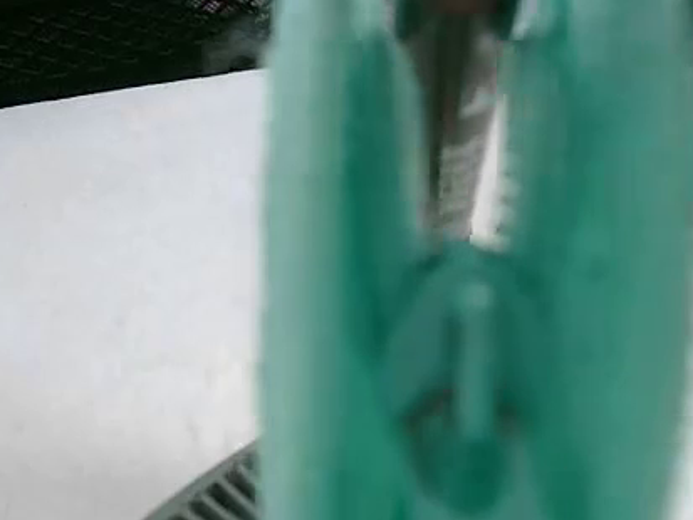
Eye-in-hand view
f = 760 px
The distance from the camera to the spot at [46, 460] is 263mm.
From the lens, the spot at [130, 514] is about 249mm away.
Looking at the spot at [151, 453] and the spot at [34, 222], what sits nearer the lens is the spot at [151, 453].
The spot at [227, 445] has a depth from the camera of 269mm.
